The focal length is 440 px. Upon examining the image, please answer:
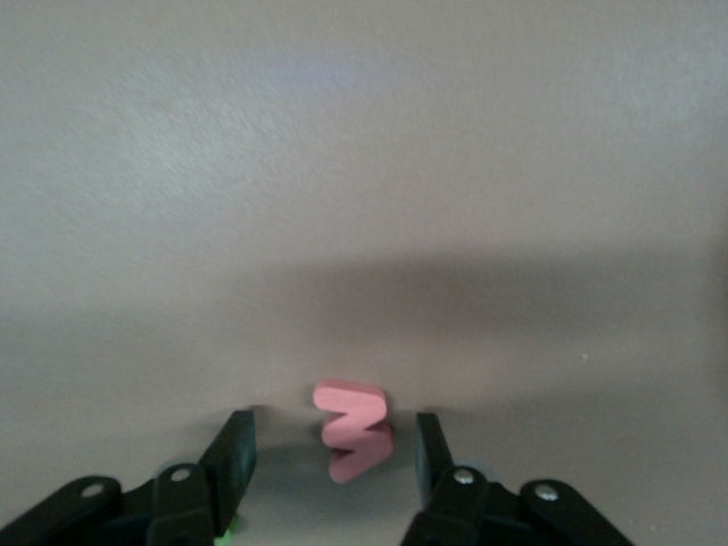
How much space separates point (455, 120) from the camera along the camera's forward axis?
0.480 ft

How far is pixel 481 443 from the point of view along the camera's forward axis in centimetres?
16.0

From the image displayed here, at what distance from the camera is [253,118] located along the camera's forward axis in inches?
5.76

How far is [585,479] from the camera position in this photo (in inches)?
6.38

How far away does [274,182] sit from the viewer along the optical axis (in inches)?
5.86

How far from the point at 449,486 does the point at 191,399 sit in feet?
0.32

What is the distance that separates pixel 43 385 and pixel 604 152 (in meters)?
0.21

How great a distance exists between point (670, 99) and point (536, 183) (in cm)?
5.2

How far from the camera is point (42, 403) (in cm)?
15.9

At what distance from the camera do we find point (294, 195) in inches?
5.88

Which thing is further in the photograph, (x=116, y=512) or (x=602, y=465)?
(x=602, y=465)

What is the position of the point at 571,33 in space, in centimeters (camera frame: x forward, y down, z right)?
(14.3, -7.9, 6.7)

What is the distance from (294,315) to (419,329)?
0.145 ft

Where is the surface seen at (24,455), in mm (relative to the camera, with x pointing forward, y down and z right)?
(161, 67, -126)

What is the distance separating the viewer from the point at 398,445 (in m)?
0.16

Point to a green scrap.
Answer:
[226,528]

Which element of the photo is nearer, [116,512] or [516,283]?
[116,512]
